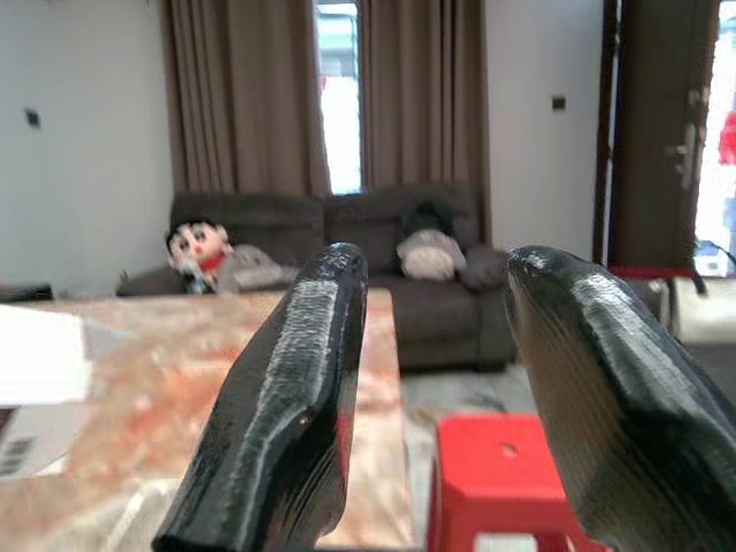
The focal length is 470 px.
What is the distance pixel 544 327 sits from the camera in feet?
0.25

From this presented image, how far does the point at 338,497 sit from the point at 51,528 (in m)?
0.37

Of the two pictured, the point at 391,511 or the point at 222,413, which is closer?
the point at 222,413

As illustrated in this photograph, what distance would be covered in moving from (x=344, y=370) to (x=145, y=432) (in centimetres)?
46.1

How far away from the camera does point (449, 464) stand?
0.84 meters

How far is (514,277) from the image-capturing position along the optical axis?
92mm

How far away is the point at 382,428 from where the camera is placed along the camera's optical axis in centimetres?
43.1

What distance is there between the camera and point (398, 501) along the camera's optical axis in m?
0.33

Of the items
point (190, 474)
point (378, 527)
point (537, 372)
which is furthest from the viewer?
point (378, 527)

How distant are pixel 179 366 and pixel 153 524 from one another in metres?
0.30

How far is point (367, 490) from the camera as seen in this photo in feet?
1.14

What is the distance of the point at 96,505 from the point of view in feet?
1.15

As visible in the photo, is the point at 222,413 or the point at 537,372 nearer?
the point at 222,413

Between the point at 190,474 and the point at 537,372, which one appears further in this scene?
the point at 537,372

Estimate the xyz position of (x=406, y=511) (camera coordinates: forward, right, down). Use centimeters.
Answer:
(32.5, 2.8, 16.9)

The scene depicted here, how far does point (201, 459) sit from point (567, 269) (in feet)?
0.20

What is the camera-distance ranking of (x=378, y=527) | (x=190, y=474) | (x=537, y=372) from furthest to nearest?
(x=378, y=527) → (x=537, y=372) → (x=190, y=474)

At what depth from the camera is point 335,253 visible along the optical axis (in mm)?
83

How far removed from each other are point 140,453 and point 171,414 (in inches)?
2.71

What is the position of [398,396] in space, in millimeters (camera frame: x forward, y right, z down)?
(494, 33, 133)

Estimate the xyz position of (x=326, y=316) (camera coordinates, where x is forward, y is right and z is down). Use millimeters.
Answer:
(66, -6, 7)

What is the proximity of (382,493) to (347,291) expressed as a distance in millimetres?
316

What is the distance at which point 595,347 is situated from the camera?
63 millimetres
